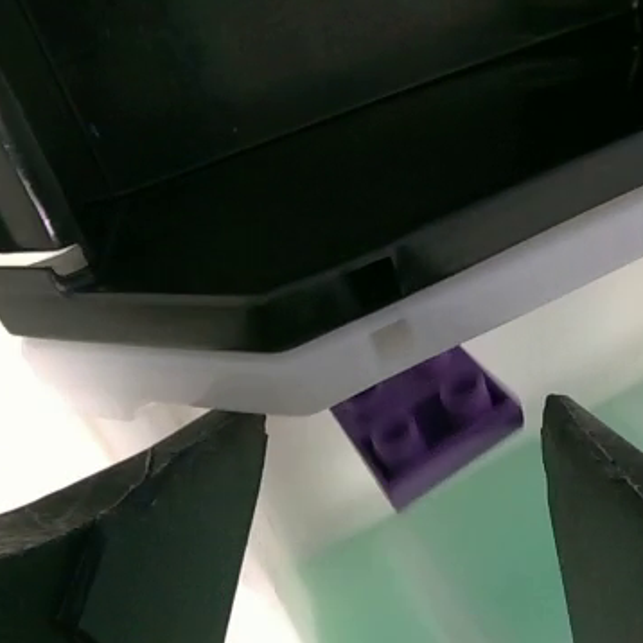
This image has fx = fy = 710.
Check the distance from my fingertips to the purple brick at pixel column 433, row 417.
0.9 cm
